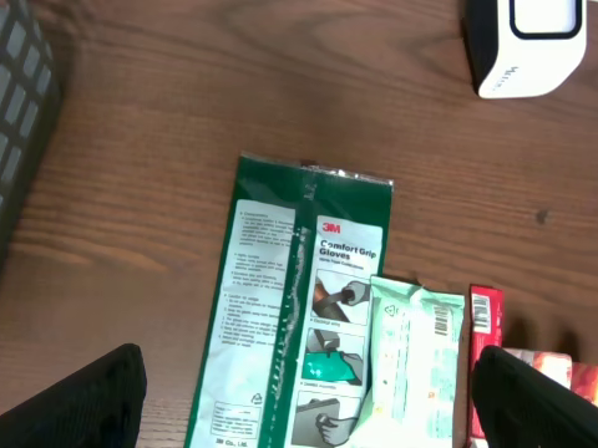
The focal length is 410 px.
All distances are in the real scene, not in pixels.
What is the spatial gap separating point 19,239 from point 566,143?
513 millimetres

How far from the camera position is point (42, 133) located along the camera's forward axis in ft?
1.085

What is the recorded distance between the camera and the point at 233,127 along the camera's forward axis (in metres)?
0.369

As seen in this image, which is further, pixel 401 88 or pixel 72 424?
pixel 401 88

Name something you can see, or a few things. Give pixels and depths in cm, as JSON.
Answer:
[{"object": "glove pack", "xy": [292, 310], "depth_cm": 32.1}, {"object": "scanner", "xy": [527, 56], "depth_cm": 35.7}]

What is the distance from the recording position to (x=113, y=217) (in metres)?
0.339

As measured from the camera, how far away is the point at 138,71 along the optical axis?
372mm

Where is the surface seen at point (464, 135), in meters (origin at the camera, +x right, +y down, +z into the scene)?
(0.163, -0.088, 0.394)

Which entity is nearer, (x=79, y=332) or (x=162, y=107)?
(x=79, y=332)

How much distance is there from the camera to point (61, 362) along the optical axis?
30.9 cm

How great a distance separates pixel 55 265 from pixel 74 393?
29.7 centimetres

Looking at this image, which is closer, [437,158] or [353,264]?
[353,264]

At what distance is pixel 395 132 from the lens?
0.386m

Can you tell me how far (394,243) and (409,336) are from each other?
0.274 ft

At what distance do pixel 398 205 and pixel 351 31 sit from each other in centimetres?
18.7

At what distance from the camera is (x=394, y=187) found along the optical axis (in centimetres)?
37.3

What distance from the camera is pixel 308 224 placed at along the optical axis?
1.131ft

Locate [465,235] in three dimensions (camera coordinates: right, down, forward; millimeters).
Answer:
(153, 11, 369)
